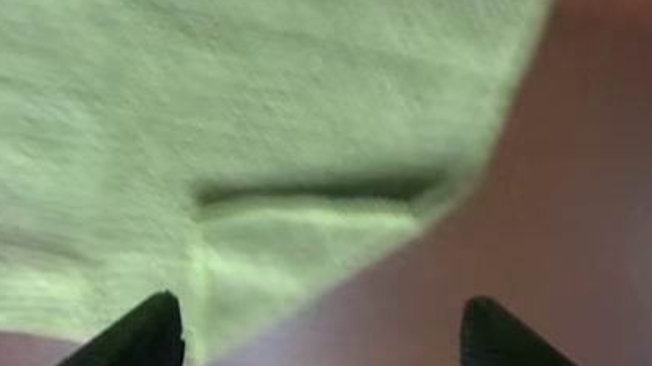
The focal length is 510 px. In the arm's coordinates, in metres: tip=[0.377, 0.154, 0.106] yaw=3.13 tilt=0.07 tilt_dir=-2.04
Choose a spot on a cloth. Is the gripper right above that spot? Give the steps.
Cloth: at (172, 63)
Spot straight below the gripper: (309, 129)
Error right in the image ~ -0.052 m
Error up in the image ~ 0.026 m
Image right, in the arm's axes = (cos(yaw), sin(yaw)) = (cos(3.13), sin(3.13)) = (-1.000, 0.012)
Image up, in the arm's axes = (-sin(yaw), cos(yaw)) = (-0.012, -1.000)
Move = error right * image right + error up * image up = -0.052 * (-1.000, 0.012) + 0.026 * (-0.012, -1.000) = (0.052, -0.027) m
Target = tip + move = (0.377, 0.154) + (0.052, -0.027) = (0.429, 0.127) m
Length of the move = sqrt(0.052**2 + (-0.027)**2) = 0.059 m
Lined up (within 0.02 m)? 0.059 >= 0.02, so no
